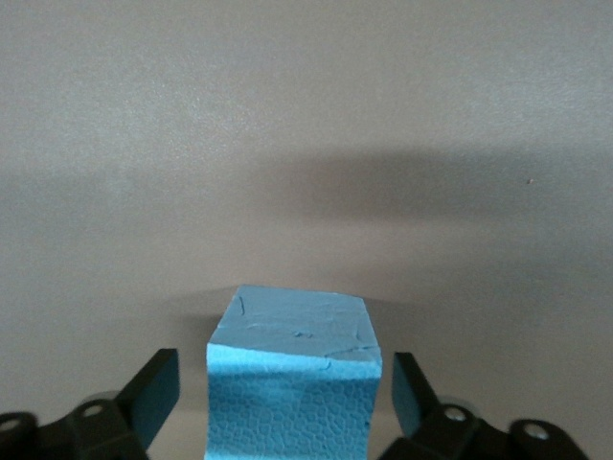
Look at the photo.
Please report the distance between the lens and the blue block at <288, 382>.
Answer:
Somewhere near 0.115 m.
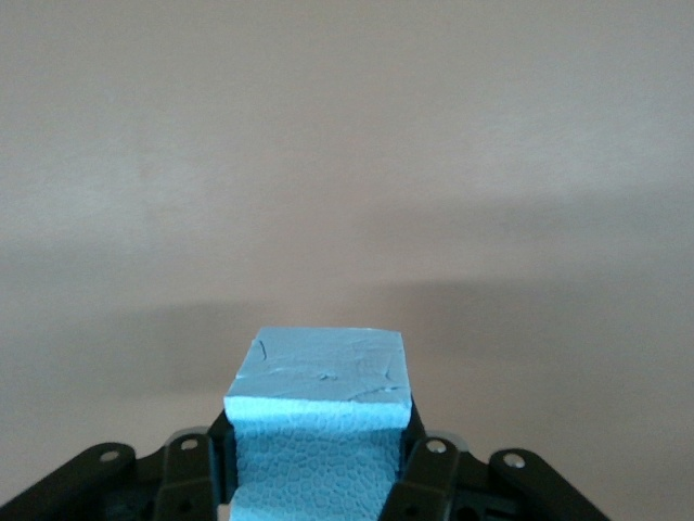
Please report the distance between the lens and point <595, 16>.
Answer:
Somewhere near 0.319 m.
